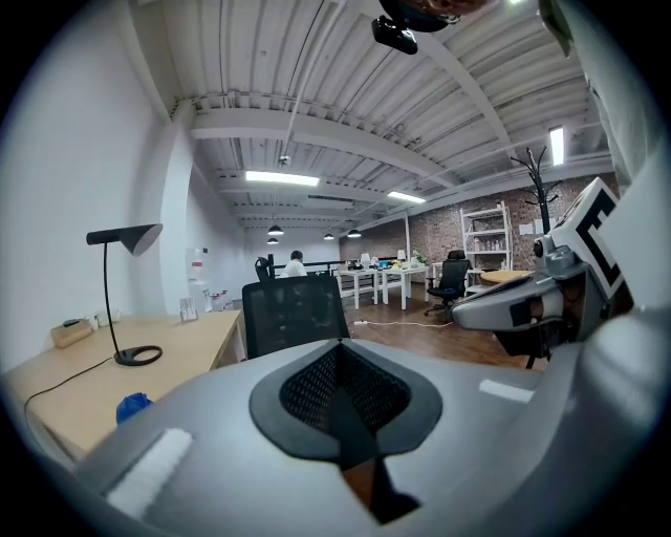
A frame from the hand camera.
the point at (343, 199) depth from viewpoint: 4.56 meters
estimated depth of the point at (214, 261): 2.92 meters
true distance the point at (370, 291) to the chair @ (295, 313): 3.74 meters
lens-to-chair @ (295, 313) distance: 0.74 meters
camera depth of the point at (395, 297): 3.80 meters
